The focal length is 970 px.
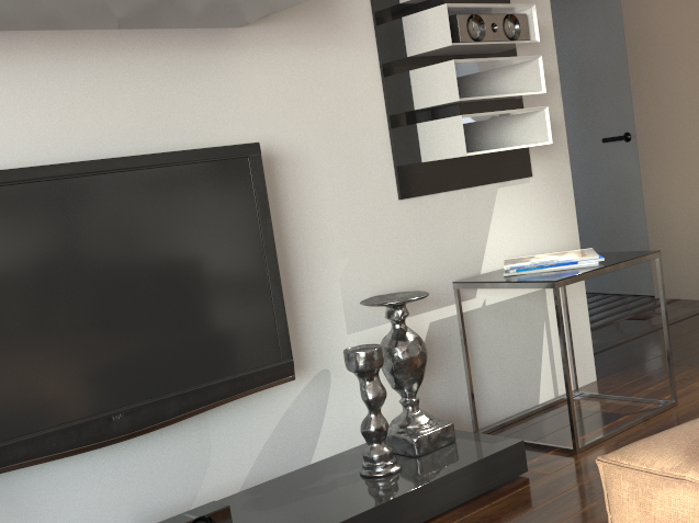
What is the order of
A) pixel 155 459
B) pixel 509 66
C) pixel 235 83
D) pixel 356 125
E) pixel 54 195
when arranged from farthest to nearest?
pixel 509 66, pixel 356 125, pixel 235 83, pixel 155 459, pixel 54 195

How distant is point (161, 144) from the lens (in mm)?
2708

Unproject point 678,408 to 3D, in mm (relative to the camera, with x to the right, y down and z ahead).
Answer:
(1165, 520, 3380)

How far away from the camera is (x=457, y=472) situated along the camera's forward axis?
2732 millimetres

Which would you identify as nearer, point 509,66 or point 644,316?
point 509,66

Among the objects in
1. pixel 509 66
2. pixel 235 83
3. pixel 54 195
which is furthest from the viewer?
pixel 509 66

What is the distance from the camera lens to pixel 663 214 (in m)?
5.52

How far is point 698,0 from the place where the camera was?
200 inches

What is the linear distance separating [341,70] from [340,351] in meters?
0.91

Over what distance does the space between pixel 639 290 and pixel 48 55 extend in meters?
4.25

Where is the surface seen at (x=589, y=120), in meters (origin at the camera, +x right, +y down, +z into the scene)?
(1.49, -0.88, 5.96)

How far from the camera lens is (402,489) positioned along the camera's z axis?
8.65ft

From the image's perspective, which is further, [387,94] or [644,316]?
[644,316]

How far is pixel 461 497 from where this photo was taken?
108 inches

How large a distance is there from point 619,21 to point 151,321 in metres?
4.05

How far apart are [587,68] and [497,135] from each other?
254 cm

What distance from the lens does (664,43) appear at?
5310 mm

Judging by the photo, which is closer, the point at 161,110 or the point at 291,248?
the point at 161,110

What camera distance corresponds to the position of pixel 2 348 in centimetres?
228

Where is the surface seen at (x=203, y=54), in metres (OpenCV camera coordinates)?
(-0.42, -0.60, 2.80)

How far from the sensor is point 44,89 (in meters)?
2.50

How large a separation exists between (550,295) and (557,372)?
1.01 feet

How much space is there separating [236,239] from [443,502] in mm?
937
